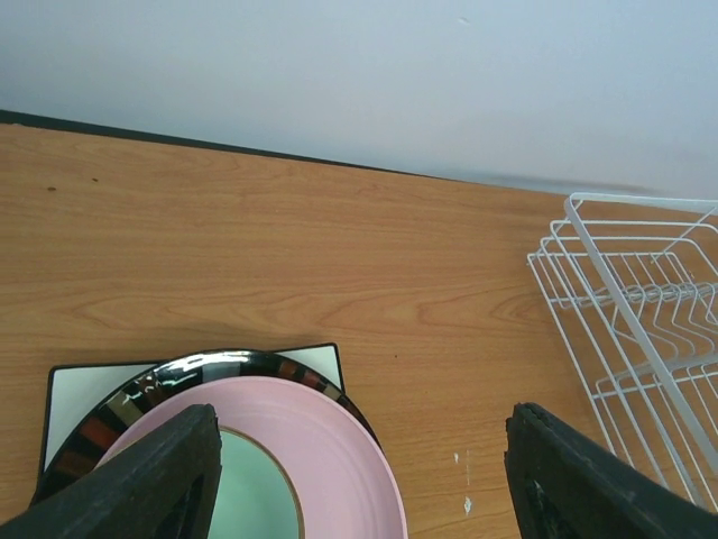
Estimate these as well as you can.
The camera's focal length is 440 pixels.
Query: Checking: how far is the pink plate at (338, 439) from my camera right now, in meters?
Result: 0.312 m.
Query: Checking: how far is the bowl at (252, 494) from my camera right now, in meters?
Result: 0.249 m.
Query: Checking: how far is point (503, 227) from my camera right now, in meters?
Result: 0.573 m.
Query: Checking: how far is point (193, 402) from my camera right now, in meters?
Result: 0.295 m.
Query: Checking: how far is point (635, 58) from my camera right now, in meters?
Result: 0.476 m.
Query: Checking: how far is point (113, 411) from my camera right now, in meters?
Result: 0.283 m.
